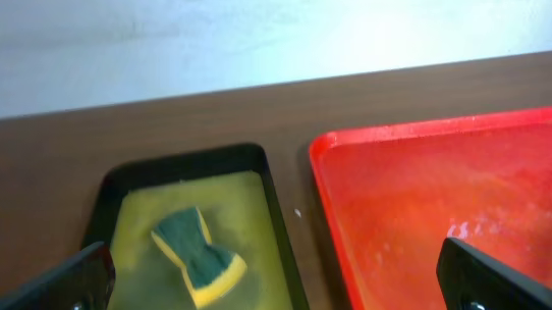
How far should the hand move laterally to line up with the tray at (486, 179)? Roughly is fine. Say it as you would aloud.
twenty-five centimetres right
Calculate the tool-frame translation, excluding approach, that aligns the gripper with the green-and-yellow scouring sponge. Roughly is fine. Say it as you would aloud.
six centimetres left / fifteen centimetres down
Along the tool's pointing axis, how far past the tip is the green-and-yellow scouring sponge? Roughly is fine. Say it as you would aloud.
fourteen centimetres
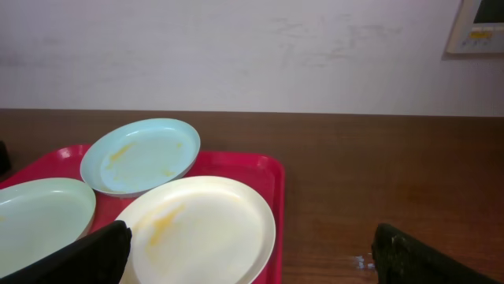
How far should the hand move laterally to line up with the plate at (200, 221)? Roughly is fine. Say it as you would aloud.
six centimetres left
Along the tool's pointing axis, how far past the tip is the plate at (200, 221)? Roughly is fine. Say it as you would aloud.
eighteen centimetres
